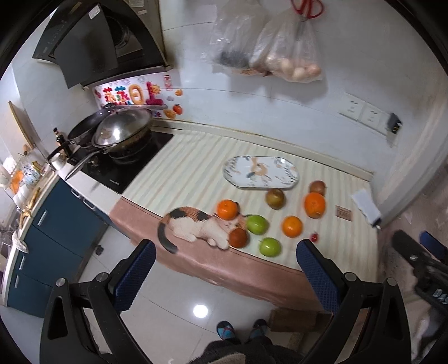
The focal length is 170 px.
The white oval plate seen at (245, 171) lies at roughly 635 millimeters from the camera.
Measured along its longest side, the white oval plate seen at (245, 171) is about 284 millimeters.
